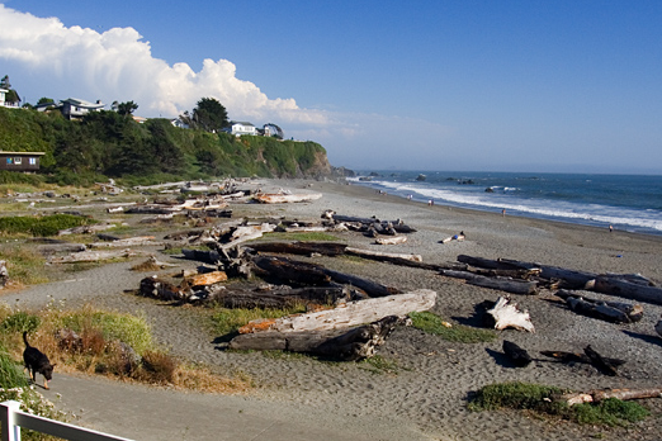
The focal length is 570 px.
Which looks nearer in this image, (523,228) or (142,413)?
(142,413)

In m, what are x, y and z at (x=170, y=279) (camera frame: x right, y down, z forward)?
(-5.23, 1.93, 18.27)

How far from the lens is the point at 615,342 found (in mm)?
14904

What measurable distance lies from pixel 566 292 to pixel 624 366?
687 centimetres

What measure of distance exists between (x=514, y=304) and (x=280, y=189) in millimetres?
53072

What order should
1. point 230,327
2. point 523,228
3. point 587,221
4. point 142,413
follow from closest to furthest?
point 142,413
point 230,327
point 523,228
point 587,221

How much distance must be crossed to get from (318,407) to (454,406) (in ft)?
8.01

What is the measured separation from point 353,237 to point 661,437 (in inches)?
882

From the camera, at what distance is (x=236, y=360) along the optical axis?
38.9 feet

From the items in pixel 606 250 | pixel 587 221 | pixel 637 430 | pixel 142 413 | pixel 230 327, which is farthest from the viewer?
pixel 587 221

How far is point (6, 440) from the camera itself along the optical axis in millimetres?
4792

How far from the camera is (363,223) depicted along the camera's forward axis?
35.7 metres

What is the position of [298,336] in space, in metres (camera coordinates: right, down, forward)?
(-0.73, 2.59, 12.66)

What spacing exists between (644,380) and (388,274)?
33.0 feet

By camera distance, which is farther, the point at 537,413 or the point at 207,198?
the point at 207,198

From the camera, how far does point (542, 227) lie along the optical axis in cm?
4377

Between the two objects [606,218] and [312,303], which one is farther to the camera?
[606,218]

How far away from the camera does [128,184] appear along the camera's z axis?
216 ft

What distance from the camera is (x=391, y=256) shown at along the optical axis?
23462 millimetres

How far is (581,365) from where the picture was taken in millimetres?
12771

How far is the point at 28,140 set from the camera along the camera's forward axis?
2945 inches

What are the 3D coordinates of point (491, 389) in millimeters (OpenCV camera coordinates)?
(2949, 3134, 10720)

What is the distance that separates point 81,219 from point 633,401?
96.1 ft
